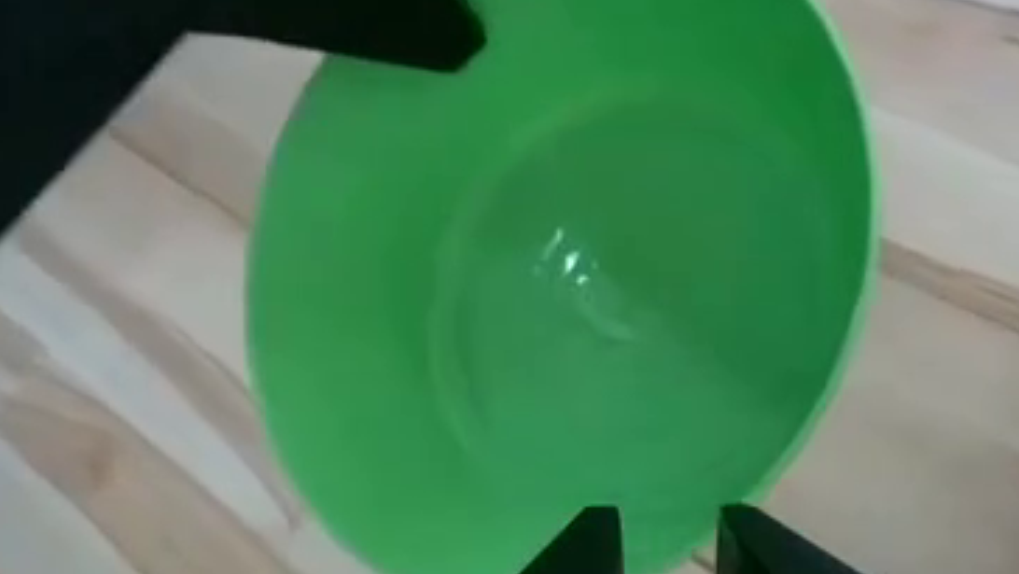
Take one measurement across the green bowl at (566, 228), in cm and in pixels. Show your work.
Actual size: about 12.1 cm
Edge pixels: (309, 499), (818, 14)
Apparent size = sqrt((818 - 309)^2 + (499 - 14)^2) = 703 px
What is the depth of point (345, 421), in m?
0.185
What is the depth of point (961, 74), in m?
0.331
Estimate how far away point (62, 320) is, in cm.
41.9
